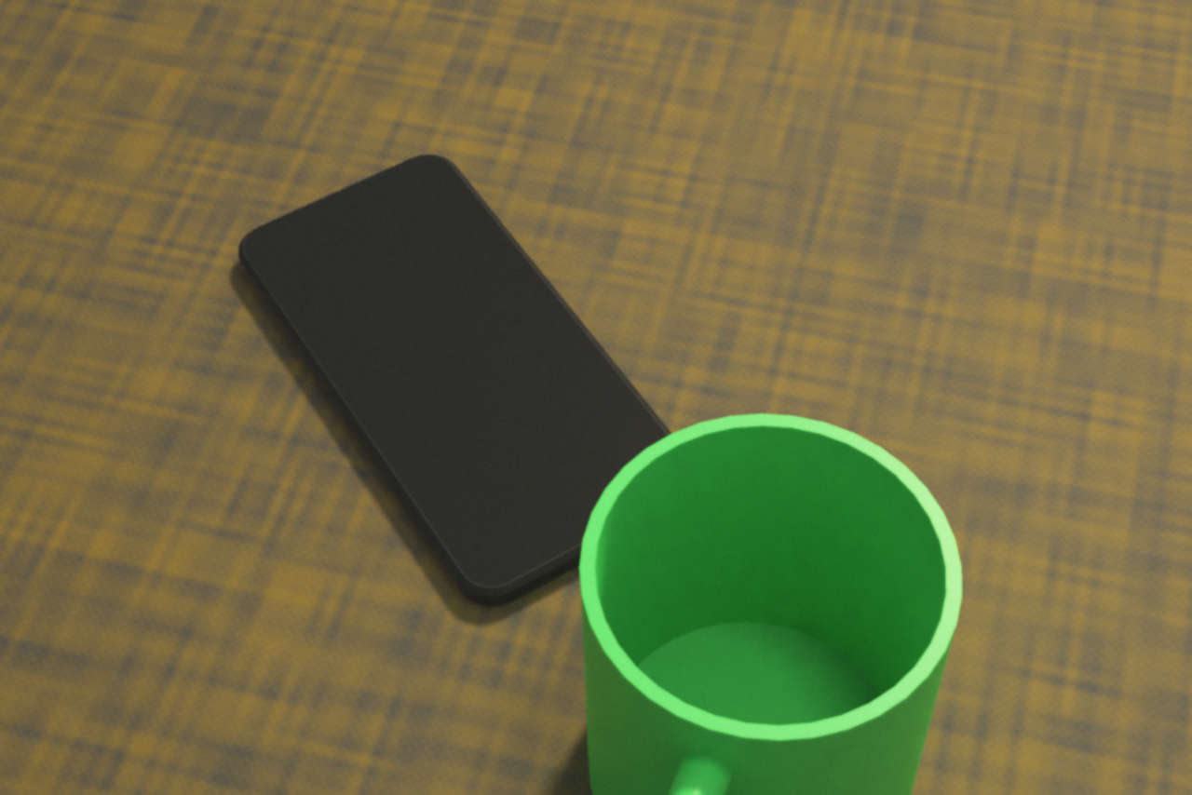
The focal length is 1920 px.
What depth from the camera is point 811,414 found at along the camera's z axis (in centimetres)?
51.3

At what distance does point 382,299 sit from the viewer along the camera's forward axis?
529 millimetres

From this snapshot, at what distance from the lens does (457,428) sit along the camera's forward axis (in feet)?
1.647

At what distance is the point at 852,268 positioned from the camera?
1.783 feet

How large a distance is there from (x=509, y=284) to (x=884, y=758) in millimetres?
198

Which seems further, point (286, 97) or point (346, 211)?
point (286, 97)

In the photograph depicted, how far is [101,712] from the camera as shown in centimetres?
46.3

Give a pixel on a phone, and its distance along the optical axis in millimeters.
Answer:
[453,370], 514 millimeters

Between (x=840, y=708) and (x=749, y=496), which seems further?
(x=840, y=708)

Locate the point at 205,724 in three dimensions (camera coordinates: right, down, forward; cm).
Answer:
(-9.4, 7.9, 46.1)

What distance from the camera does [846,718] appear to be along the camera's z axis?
363mm

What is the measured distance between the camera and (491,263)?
536mm

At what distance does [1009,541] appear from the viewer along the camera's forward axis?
488 millimetres

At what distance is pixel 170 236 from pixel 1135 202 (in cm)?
28.0

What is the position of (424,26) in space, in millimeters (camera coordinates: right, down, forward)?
(-54, -118, 607)

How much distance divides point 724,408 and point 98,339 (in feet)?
0.573

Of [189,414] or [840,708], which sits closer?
[840,708]

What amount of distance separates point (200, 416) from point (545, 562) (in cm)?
10.8
